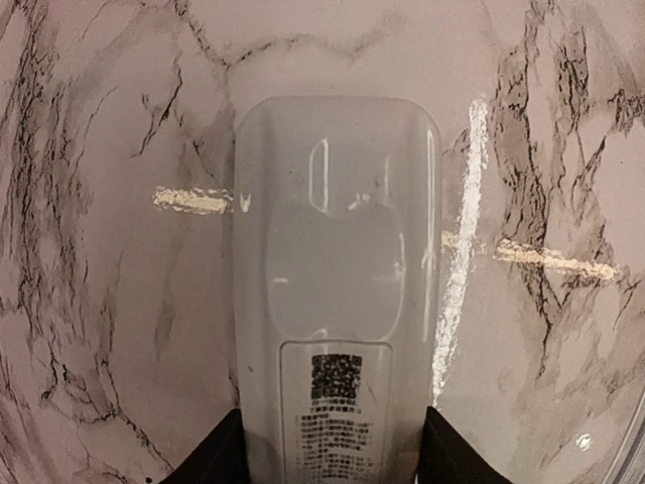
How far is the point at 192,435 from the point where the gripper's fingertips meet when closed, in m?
0.05

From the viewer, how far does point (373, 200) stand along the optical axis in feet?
0.23

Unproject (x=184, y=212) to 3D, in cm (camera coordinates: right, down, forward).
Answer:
(-4.1, -1.0, 9.1)

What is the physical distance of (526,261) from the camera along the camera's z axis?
3.54 inches

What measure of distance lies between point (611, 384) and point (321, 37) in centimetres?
15.9

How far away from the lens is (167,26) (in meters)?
0.09

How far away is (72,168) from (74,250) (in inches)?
1.09

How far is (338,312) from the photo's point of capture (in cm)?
6.9

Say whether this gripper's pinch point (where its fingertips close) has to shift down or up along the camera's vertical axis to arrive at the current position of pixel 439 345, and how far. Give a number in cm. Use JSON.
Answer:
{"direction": "up", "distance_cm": 2.5}

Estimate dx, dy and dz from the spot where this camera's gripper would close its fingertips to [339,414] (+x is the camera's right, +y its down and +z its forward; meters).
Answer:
(0.001, -0.016, -0.022)

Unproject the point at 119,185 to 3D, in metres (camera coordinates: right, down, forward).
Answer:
(-0.065, -0.020, 0.091)

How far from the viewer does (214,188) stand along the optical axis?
0.09 metres

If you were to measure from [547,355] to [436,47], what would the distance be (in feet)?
0.34

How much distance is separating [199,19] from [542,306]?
0.463 ft

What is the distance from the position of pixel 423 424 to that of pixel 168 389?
0.08 metres

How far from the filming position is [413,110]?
0.07 meters

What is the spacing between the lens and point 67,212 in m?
0.09

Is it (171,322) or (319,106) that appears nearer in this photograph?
(319,106)

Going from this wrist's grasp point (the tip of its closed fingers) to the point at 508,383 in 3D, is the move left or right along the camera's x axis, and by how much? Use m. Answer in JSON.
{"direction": "right", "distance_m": 0.056}

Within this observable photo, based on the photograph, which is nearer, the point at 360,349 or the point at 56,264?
the point at 360,349

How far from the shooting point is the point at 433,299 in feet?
0.25

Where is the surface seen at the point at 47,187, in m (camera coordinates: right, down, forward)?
(-0.100, -0.022, 0.091)

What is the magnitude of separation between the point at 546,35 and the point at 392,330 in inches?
4.31

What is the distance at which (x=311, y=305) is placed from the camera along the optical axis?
6.9cm
